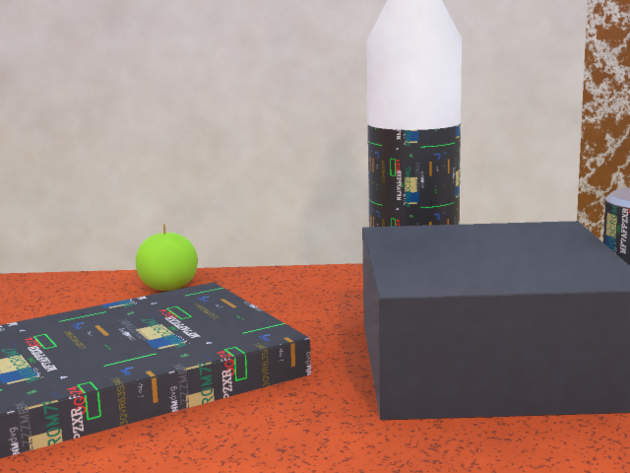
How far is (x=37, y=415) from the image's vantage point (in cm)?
59.6

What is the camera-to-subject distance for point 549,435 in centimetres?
60.0

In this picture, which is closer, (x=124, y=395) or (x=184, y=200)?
(x=124, y=395)

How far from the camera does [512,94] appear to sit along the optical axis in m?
1.29

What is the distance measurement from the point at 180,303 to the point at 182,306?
11 mm

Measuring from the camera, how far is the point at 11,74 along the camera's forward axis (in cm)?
128.1

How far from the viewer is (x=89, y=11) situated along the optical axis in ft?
4.13

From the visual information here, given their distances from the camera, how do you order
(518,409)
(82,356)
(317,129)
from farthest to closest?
(317,129), (82,356), (518,409)

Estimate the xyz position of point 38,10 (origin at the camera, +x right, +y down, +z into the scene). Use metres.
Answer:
(-0.374, -0.306, 1.259)

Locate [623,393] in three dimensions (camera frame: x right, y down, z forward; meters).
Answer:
(0.207, 0.105, 0.622)

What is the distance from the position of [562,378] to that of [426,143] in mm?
297

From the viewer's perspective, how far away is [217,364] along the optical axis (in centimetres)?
65.8

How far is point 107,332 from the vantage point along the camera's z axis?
2.357ft

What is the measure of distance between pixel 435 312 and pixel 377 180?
0.29 m

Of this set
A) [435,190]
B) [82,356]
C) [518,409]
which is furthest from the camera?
[435,190]

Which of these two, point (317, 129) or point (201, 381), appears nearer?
point (201, 381)

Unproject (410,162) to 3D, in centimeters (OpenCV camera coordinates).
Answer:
(8.8, -6.8, 85.1)

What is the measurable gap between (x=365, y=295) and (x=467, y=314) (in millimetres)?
163

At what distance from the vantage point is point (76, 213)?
4.372ft

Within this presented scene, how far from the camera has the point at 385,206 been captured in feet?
2.87

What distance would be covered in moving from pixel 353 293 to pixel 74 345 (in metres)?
0.29

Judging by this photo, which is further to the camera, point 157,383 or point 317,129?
point 317,129

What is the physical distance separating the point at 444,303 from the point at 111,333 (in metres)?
0.27
